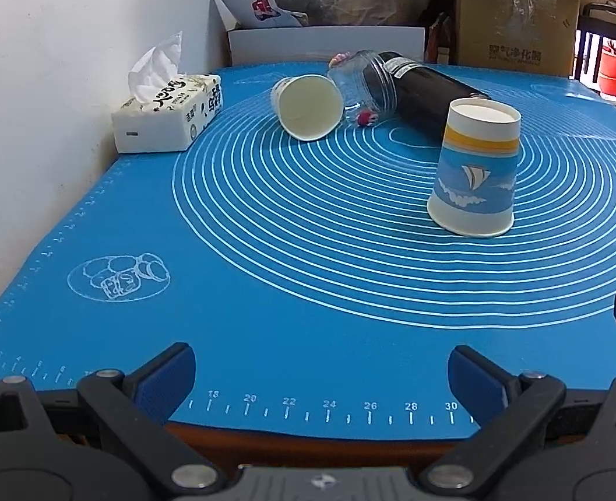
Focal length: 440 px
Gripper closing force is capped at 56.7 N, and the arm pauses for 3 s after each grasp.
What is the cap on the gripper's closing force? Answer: The closing force is capped at 56.7 N.
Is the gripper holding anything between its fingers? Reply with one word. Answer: No
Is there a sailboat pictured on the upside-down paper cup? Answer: Yes, a white sailboat.
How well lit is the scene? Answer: The scene is brightly lit, and the objects on the table are easy to see.
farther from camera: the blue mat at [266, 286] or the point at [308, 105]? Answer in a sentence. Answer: Comparing the blue mat at [266, 286] with the point at [308, 105], the object at greater depth is the point at [308, 105].
